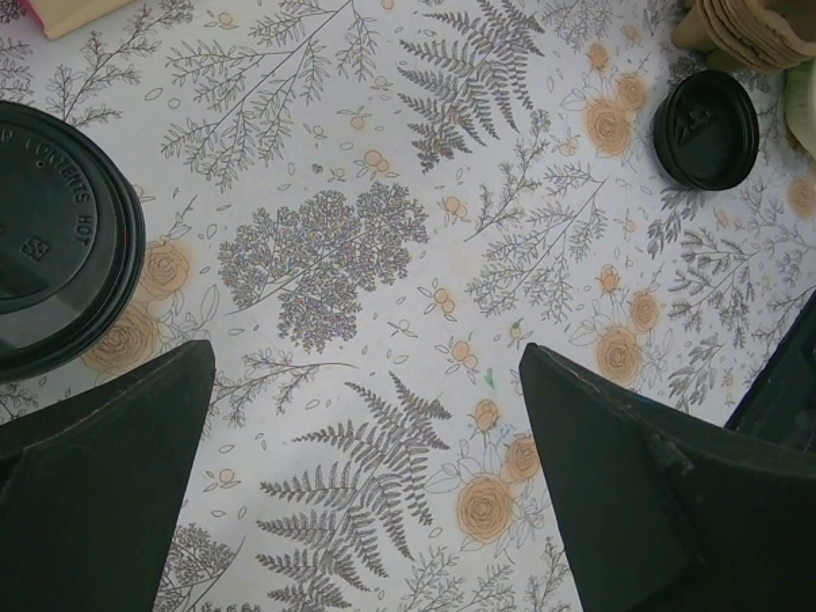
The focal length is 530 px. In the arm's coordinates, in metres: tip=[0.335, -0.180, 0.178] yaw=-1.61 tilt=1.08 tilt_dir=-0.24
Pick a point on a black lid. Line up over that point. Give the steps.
Black lid: at (48, 232)
Where the gripper would land: (272, 369)
Error right in the image ≈ -0.091 m
Error up in the image ≈ 0.037 m
Image right, in the arm's axes = (cos(yaw), sin(yaw)) = (cos(-1.61), sin(-1.61)) = (-0.039, -0.999)
Image up, in the arm's axes = (-sin(yaw), cos(yaw)) = (0.999, -0.039)
Move = error right · image right + error up · image up = -0.091 · (-0.039, -0.999) + 0.037 · (0.999, -0.039) = (0.041, 0.089) m
New position = tip + move = (0.335, -0.180) + (0.041, 0.089) = (0.376, -0.091) m
Distance to move = √(0.041² + 0.089²) = 0.098 m
Lined up to begin with (within 0.02 m)? 0.098 ≥ 0.02, so no
